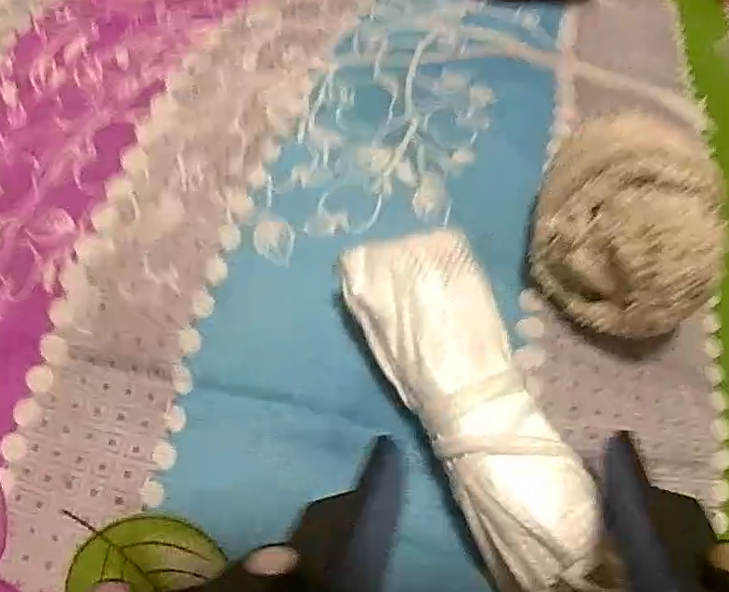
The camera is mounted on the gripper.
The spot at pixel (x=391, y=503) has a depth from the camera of 4.1 inches.
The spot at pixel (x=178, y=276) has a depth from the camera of 5.2 inches.
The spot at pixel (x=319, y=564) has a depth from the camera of 3.0 inches.
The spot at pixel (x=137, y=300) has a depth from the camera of 5.1 inches.
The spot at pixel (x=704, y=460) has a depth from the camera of 4.9 inches.
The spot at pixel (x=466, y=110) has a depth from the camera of 6.5 inches.
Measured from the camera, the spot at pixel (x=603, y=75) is 7.6 inches away.
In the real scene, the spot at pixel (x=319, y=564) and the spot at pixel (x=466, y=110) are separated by 5.4 inches, point to point.
